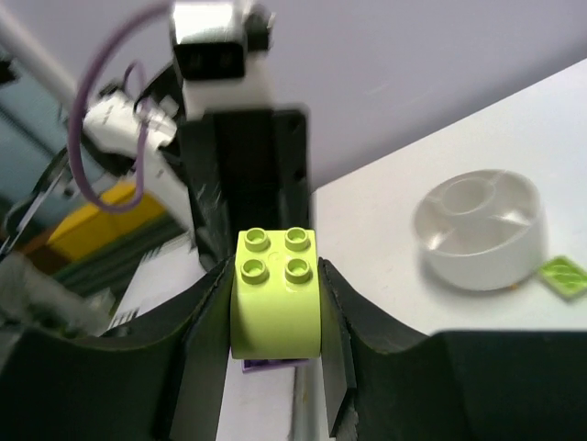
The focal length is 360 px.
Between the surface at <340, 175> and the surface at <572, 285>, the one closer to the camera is the surface at <572, 285>.
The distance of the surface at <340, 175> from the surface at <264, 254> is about 30.6 in.
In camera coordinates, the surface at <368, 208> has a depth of 28.4 in.
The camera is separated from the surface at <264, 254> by 5.6 in.
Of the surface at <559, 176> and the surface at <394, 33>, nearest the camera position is the surface at <559, 176>.
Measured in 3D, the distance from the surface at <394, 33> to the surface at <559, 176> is 15.6 in.
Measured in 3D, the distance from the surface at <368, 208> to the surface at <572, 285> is 14.8 in.
